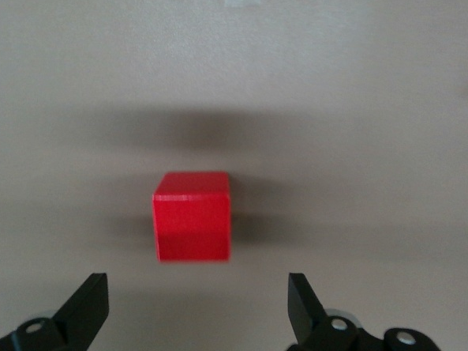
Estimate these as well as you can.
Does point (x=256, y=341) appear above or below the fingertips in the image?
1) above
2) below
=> 2)
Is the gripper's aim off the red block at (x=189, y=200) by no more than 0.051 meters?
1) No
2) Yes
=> 2)
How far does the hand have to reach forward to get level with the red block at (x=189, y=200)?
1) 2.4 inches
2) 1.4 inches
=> 2)
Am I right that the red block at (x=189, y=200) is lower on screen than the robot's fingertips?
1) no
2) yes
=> 1)
